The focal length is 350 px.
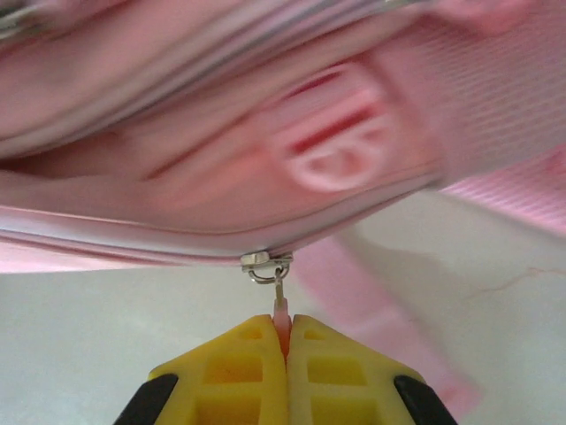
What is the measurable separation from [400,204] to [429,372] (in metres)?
0.073

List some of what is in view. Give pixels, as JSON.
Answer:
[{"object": "metal slider", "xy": [265, 261]}]

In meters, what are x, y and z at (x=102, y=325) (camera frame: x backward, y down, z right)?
(-0.169, 0.055, -0.088)

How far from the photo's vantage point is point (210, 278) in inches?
6.33

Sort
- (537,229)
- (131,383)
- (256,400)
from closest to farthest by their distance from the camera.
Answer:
(256,400)
(537,229)
(131,383)

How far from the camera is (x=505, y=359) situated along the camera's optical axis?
144 mm

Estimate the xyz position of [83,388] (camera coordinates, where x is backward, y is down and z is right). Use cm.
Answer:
(-17.1, 8.7, -9.8)

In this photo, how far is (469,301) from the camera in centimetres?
14.5

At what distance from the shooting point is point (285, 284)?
0.513ft

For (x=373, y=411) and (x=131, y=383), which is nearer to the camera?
(x=373, y=411)

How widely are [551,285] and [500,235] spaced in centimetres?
2.8

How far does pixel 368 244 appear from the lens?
0.151 meters

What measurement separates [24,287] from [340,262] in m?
0.159

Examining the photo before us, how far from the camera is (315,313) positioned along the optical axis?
0.507ft

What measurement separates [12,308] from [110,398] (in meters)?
0.069

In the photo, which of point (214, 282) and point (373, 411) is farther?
point (214, 282)

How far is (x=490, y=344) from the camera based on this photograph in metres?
0.144

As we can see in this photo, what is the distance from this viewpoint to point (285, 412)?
5.5cm
